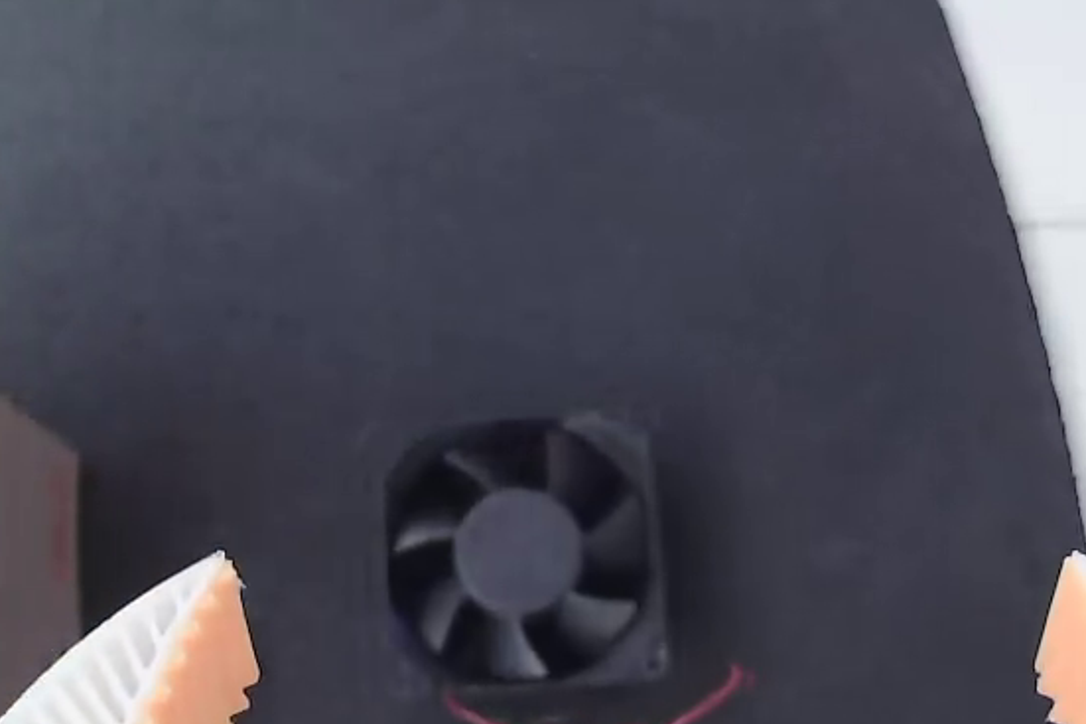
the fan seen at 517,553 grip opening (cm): 9
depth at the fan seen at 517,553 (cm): 36
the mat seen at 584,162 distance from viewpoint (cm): 44
